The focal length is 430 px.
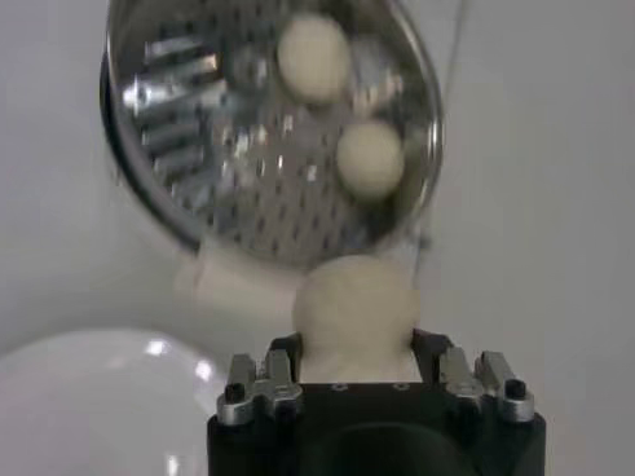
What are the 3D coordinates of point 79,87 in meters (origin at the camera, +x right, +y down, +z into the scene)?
(-0.259, -0.164, 0.478)

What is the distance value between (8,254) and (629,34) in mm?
1001

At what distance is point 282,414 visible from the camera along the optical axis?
14.5 centimetres

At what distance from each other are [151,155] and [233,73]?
4.49 inches

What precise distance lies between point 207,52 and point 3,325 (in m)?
0.321

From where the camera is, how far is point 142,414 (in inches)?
17.88

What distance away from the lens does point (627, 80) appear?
2.422 ft

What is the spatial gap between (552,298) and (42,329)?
2.372 ft

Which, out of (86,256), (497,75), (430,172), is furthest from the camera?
(497,75)

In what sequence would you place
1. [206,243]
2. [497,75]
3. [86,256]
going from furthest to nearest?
[497,75] → [86,256] → [206,243]

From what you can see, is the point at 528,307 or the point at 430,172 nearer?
the point at 430,172

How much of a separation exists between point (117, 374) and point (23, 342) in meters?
0.090

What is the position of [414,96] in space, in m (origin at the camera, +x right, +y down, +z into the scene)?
(0.101, -0.147, 0.439)

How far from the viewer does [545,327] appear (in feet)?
2.260

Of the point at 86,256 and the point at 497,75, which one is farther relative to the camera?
the point at 497,75

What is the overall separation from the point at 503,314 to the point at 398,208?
1.229 ft

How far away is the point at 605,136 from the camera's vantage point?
0.713m

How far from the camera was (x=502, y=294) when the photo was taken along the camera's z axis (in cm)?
68.3

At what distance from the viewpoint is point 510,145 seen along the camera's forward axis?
669 mm

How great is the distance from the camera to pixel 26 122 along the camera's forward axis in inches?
17.74

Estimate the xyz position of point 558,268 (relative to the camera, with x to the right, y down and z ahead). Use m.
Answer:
(0.412, 0.052, 0.704)

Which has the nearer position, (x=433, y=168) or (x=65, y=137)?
(x=433, y=168)

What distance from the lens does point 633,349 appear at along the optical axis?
0.743 metres
